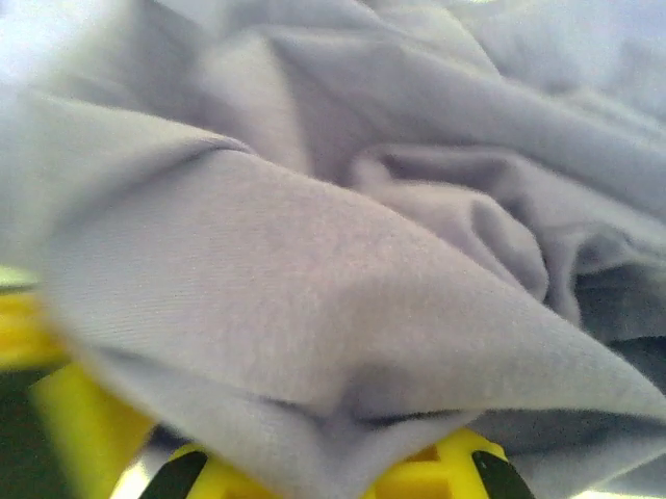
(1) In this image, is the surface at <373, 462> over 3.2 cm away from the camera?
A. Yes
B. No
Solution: A
